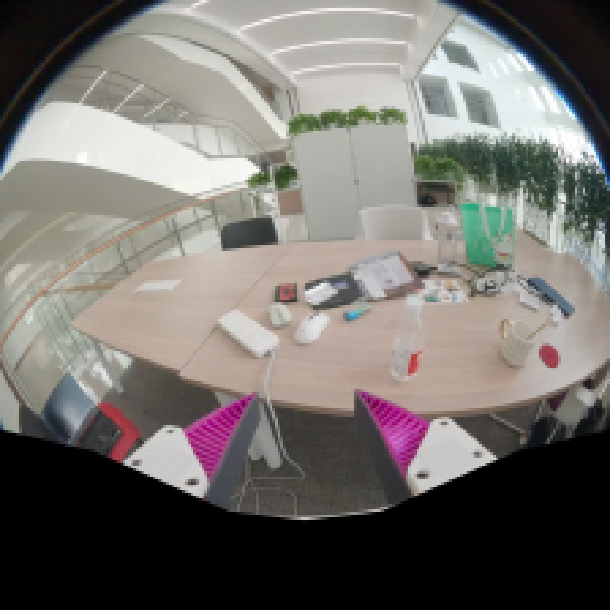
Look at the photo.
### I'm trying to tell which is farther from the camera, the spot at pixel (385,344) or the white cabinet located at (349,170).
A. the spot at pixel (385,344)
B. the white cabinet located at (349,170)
B.

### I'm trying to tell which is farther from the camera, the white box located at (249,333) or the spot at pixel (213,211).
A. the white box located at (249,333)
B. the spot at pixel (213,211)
B.

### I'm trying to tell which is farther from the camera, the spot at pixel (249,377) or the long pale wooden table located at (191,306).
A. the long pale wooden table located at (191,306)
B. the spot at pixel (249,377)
A.

